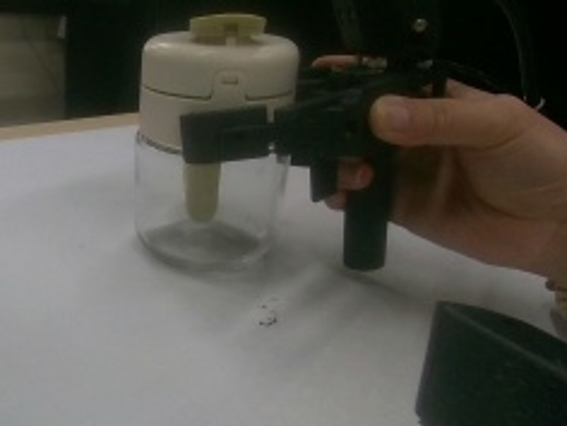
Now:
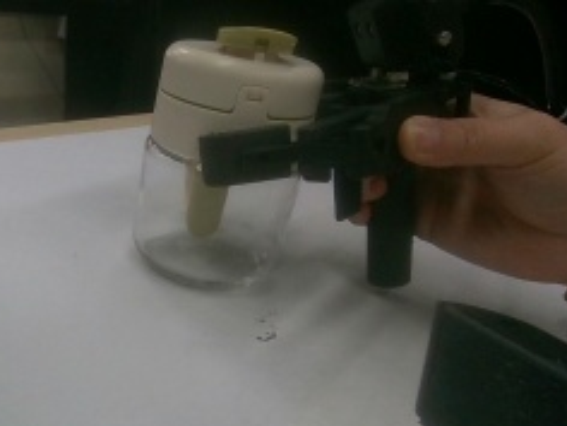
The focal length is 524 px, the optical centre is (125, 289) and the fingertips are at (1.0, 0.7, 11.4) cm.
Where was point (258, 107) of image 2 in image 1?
[234, 89]
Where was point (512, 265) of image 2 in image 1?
[482, 249]
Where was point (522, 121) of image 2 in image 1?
[491, 103]
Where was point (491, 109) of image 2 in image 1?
[464, 94]
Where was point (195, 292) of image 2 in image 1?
[196, 278]
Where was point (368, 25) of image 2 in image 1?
[349, 10]
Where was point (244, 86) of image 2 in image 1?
[219, 71]
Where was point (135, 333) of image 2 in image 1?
[140, 318]
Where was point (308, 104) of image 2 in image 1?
[283, 83]
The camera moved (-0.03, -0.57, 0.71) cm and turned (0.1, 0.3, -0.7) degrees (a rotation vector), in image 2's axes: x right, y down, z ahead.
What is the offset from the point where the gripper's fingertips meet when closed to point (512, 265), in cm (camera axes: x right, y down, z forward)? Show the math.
Same point in image 1: (482, 249)
Lens distortion: too large to triangulate
Estimated depth ~ 26.0 cm
Right of the camera ~ 19.5 cm
Down from the camera ~ -1.2 cm
Offset = (right, down, depth) - fingertips = (19.5, -1.2, 26.0) - (1.0, 0.7, 11.4) = (18.5, -1.9, 14.6) cm
If I closed now, would that point be between the fingertips? no
